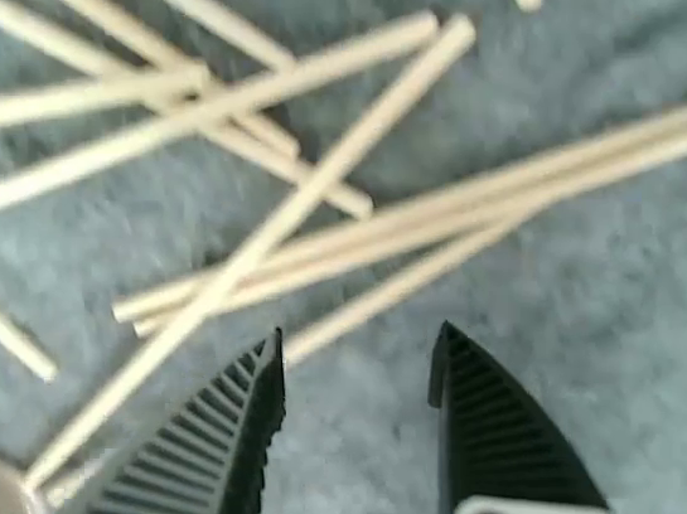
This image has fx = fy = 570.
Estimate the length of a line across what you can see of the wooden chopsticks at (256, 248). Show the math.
Actual size ≈ 20.4 cm
Opposite edges: (33, 485), (471, 21)
Size in the image = √((471 − 33)² + (485 − 21)²) = 638 px
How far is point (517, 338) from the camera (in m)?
0.181
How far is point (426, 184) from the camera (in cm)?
16.2
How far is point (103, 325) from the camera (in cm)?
17.8
